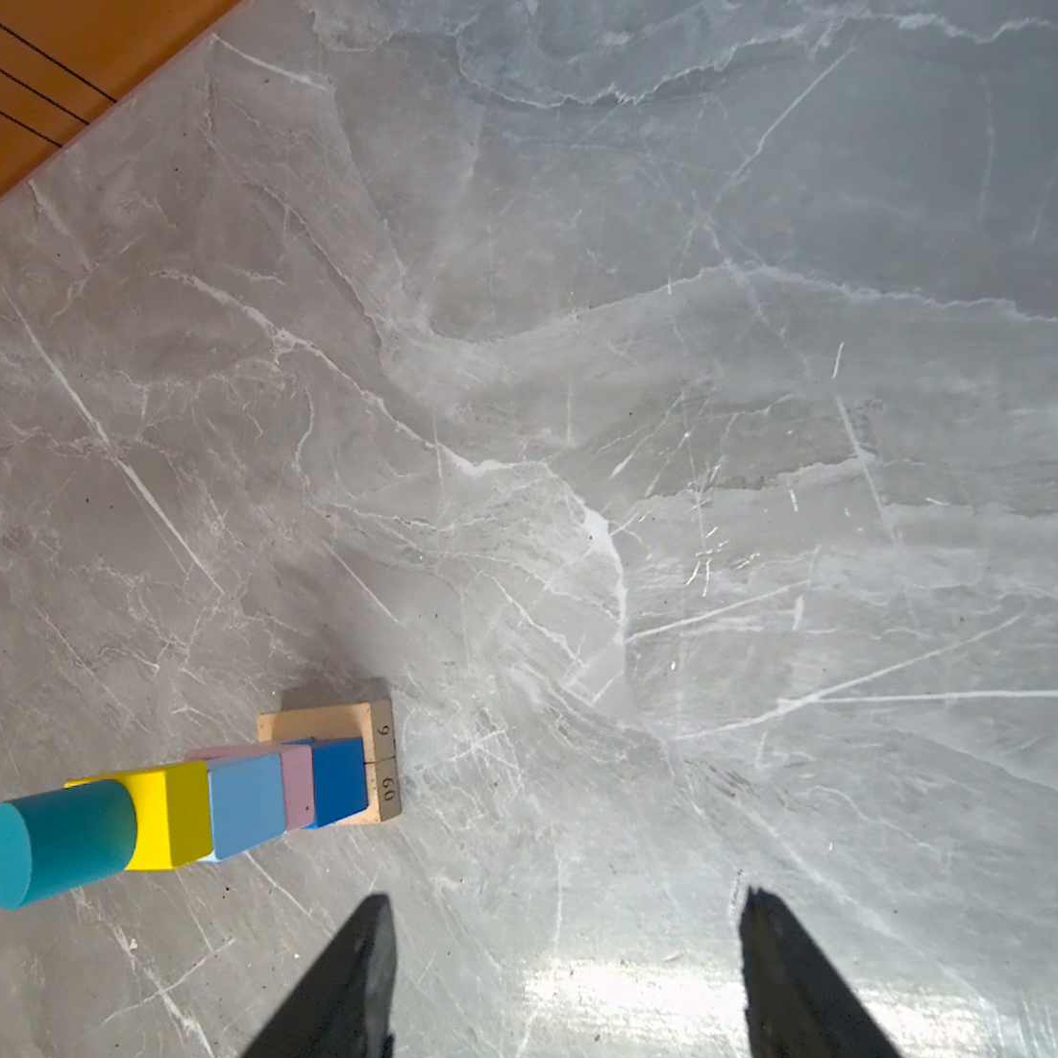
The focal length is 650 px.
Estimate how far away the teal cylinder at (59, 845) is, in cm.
19.3
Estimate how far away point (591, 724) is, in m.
0.260
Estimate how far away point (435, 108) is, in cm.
31.3
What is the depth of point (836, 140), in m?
0.231
